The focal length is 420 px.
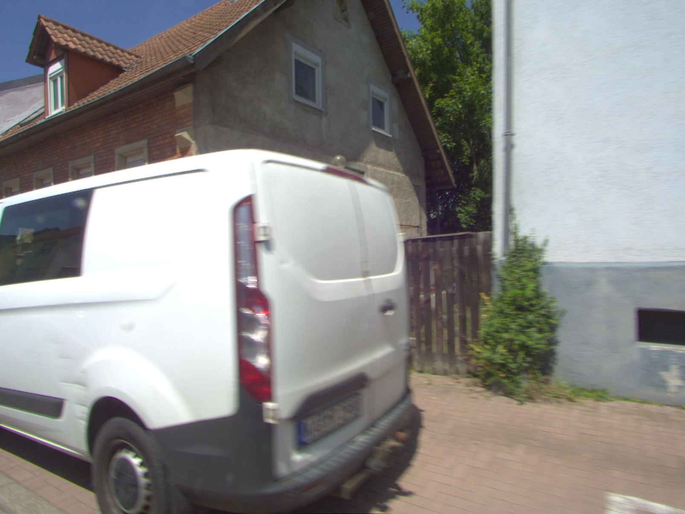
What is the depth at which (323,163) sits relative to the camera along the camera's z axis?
2.28m

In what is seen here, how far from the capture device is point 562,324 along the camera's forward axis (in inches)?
159

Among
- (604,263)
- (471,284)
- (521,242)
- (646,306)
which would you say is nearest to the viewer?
(646,306)

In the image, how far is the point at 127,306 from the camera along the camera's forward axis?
83.1 inches

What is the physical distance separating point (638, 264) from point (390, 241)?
8.81 feet

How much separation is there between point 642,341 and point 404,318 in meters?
2.67

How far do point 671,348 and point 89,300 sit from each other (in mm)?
4581

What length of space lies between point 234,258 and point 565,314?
357 centimetres

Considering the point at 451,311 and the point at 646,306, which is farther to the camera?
the point at 451,311

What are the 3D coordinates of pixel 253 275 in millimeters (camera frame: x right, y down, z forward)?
(-393, 77, 1853)

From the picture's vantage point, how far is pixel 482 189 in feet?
60.7

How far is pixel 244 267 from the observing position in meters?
1.79

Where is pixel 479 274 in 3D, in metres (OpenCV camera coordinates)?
(1.56, 0.19, 4.79)

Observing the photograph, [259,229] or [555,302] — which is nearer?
[259,229]

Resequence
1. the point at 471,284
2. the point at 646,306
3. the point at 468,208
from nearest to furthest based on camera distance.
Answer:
the point at 646,306 → the point at 471,284 → the point at 468,208

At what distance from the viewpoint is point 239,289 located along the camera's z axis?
1846mm

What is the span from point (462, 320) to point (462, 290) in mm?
333

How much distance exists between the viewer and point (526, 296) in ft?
13.7

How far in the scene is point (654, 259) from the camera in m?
3.85

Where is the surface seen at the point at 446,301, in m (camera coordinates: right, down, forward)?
(1.25, 0.52, 5.07)

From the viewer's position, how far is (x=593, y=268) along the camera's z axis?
13.3ft

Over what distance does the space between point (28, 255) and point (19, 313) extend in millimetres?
849

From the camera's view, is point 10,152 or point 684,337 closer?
point 684,337
